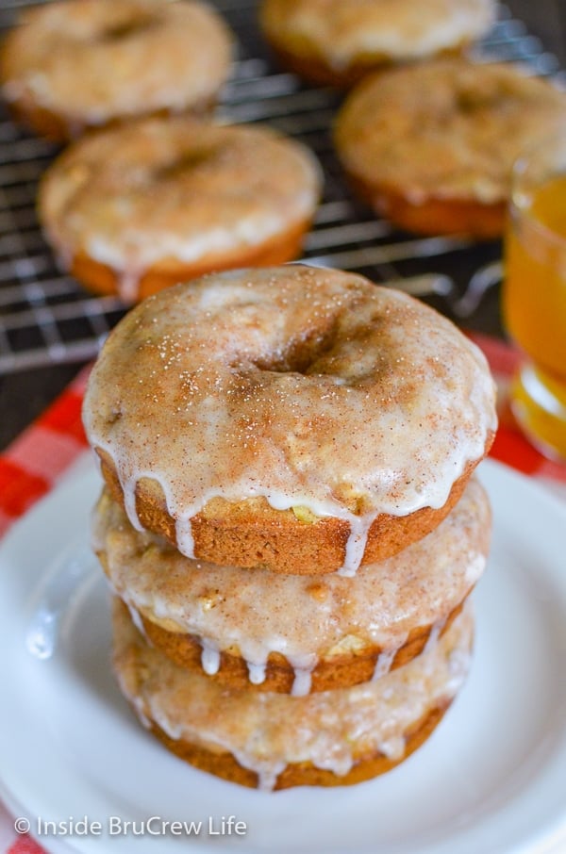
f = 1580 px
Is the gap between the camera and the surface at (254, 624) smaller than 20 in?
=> Yep
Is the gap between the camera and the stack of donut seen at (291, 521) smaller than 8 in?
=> Nope
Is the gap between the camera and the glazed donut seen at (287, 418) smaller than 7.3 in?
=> Nope
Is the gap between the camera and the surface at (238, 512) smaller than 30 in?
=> Yep
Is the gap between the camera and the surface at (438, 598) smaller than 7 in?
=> Nope
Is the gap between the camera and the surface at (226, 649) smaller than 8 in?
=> Nope
